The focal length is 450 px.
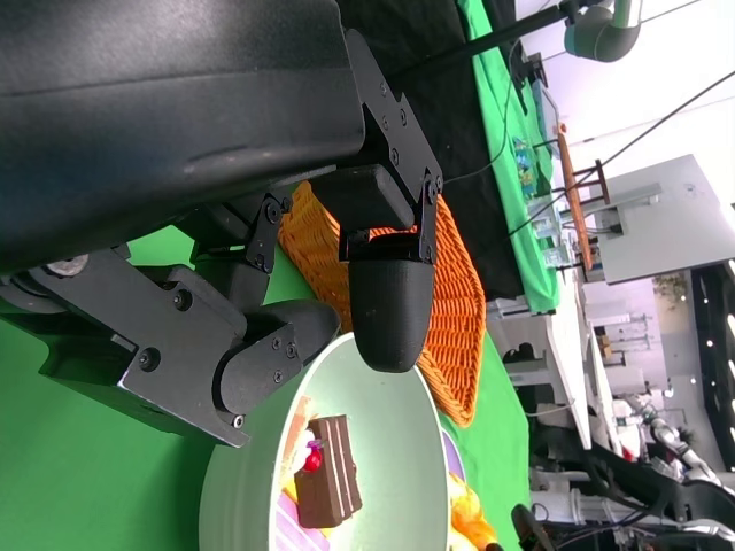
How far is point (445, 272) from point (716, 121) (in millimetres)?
1983

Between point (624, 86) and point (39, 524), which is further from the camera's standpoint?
point (624, 86)

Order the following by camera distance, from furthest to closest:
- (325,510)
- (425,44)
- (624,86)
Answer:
(624,86)
(425,44)
(325,510)

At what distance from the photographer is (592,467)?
1.853 metres

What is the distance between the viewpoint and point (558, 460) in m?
1.947

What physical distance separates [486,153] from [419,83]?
194mm

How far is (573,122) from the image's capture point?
1.932 meters

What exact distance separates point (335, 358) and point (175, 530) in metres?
0.134

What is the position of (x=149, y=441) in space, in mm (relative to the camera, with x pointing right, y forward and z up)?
(-124, 243, -90)

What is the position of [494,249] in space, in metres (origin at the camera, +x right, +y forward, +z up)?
(0.277, 1.052, 0.063)

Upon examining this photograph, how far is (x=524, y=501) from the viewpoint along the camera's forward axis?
83.0 centimetres

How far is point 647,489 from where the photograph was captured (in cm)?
173.4

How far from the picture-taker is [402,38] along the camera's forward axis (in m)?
0.802

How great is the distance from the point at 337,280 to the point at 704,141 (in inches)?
86.56

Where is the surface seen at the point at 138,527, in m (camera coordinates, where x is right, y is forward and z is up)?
(-0.123, 0.229, -0.130)

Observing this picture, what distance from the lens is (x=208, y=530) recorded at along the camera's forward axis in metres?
0.211

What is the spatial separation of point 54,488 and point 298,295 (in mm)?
211

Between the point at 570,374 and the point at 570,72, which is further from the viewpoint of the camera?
the point at 570,72

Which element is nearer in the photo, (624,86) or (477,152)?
(477,152)

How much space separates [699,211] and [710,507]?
1106 millimetres

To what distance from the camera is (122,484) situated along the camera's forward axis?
0.742ft

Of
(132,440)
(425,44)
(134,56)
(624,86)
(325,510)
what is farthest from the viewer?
(624,86)

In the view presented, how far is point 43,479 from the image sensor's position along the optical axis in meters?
0.198
